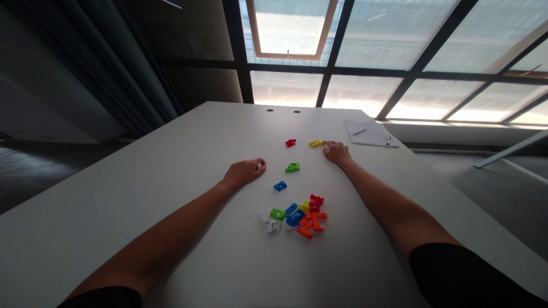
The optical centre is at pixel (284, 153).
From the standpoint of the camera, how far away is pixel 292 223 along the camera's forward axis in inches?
12.04

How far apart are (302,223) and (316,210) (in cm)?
5.7

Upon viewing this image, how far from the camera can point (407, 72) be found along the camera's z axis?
1333mm

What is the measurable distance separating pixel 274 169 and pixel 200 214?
253 millimetres

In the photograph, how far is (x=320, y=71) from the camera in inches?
49.35

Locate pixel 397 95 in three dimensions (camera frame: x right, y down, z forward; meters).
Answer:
(1.230, -0.844, 1.462)

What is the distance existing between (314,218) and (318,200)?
64mm

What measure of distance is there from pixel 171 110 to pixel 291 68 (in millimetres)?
1387

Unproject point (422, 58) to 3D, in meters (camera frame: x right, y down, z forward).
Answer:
(1.276, -1.178, 1.233)

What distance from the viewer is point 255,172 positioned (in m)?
0.420

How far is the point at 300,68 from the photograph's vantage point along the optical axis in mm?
1213

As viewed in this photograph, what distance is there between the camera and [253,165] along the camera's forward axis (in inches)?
16.78

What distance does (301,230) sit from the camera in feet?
0.996

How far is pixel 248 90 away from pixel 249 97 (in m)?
0.083

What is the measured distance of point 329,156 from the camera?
519 mm

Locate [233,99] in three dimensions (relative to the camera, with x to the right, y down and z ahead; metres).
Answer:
(-0.587, -0.817, 1.519)

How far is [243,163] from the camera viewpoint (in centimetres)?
42.4
